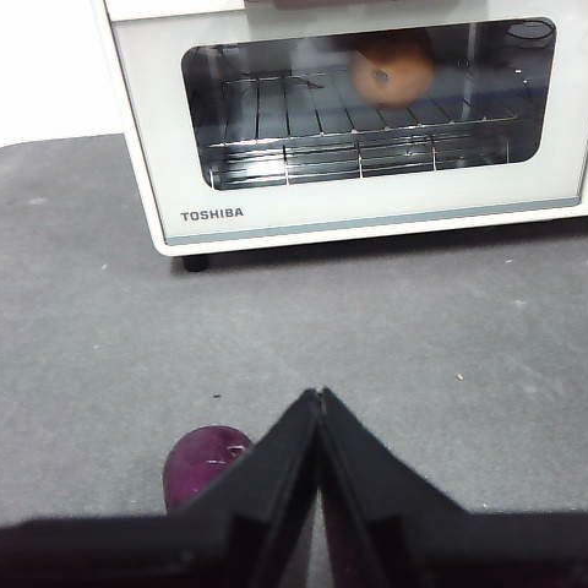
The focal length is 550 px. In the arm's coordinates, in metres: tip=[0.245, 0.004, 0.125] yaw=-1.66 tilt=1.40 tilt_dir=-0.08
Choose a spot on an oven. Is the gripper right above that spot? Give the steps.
Oven: at (578, 103)
Spot straight below the gripper: below the image
Offset right in the image ~ 0.164 m
Offset up in the image ~ 0.275 m
Image right, in the arm's axes = (cos(yaw), sin(yaw)) = (cos(-1.66), sin(-1.66)) = (-0.089, -0.996)
Image up, in the arm's axes = (-sin(yaw), cos(yaw)) = (0.996, -0.089)
Move = offset right * image right + offset up * image up = 0.164 * (-0.089, -0.996) + 0.275 * (0.996, -0.089) = (0.259, -0.188) m
Target = tip + move = (0.245, 0.004) + (0.259, -0.188) = (0.504, -0.184) m
Length of the move = sqrt(0.259**2 + (-0.188)**2) = 0.320 m
Lined up (within 0.02 m)? 0.320 >= 0.02, so no
